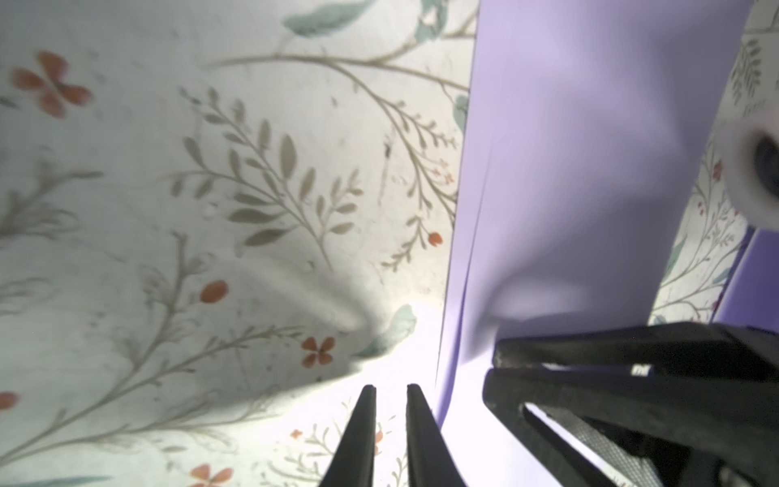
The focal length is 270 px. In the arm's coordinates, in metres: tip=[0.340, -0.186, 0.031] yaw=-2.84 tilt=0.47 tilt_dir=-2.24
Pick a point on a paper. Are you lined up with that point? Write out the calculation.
Paper: at (569, 169)
Going straight down, the gripper lands at: (373, 368)
Gap right in the image ≈ 0.084 m
Gap up in the image ≈ 0.072 m
Image right, in the arm's axes = (cos(yaw), sin(yaw)) = (cos(-2.84), sin(-2.84)) = (-0.955, -0.297)
Image up, in the arm's axes = (-sin(yaw), cos(yaw)) = (0.297, -0.955)
Move = gap right * image right + gap up * image up = 0.084 * (-0.955, -0.297) + 0.072 * (0.297, -0.955) = (-0.059, -0.094) m
Target = tip + move = (0.340, -0.186) + (-0.059, -0.094) = (0.281, -0.280) m
Length of the move = sqrt((-0.059)^2 + (-0.094)^2) = 0.111 m
Lined up (within 0.02 m)? 0.111 >= 0.02, so no
